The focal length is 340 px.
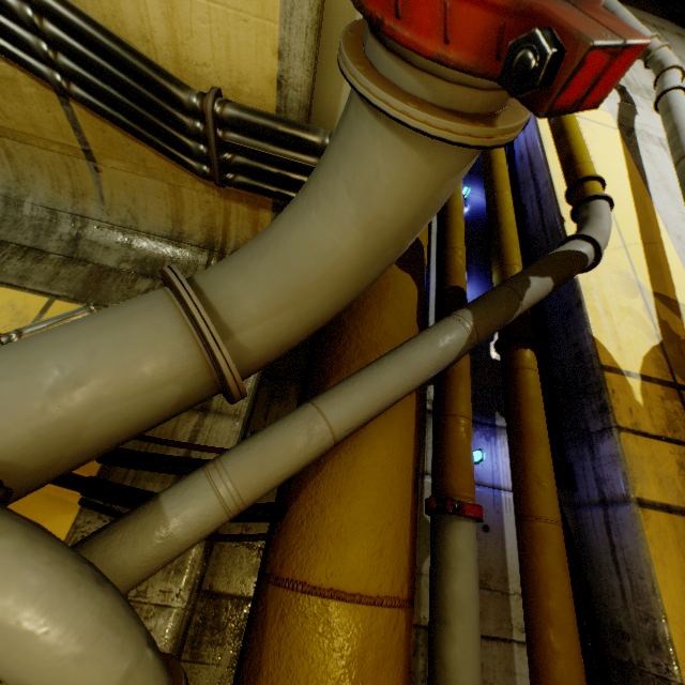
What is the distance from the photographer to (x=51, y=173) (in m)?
2.04

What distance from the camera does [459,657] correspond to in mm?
1589

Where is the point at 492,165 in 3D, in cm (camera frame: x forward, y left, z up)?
(376, -165, 195)

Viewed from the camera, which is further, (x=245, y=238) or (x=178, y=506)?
(x=245, y=238)

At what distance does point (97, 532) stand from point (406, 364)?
4.70ft

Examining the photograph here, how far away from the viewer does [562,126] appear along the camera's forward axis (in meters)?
3.62

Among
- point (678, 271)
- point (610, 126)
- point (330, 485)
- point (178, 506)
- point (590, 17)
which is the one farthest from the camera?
point (610, 126)

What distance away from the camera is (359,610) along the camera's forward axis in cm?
134

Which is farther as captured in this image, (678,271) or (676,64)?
(676,64)

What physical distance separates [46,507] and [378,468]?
148cm

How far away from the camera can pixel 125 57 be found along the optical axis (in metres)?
1.38

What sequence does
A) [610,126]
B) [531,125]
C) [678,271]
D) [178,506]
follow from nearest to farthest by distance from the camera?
1. [178,506]
2. [678,271]
3. [531,125]
4. [610,126]

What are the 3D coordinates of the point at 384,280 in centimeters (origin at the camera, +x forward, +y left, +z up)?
(219, -27, 39)

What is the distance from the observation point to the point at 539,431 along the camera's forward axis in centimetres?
224

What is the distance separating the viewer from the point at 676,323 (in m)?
3.01

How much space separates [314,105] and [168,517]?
1871mm

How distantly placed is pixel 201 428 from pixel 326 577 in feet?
3.06

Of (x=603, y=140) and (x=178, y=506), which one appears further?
(x=603, y=140)

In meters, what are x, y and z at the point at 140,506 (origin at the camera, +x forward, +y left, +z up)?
(1.29, 0.76, -0.62)

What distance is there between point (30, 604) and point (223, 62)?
192 centimetres

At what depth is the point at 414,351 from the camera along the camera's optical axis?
5.93 feet

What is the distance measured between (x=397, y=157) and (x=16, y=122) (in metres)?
2.13

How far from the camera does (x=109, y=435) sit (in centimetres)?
119
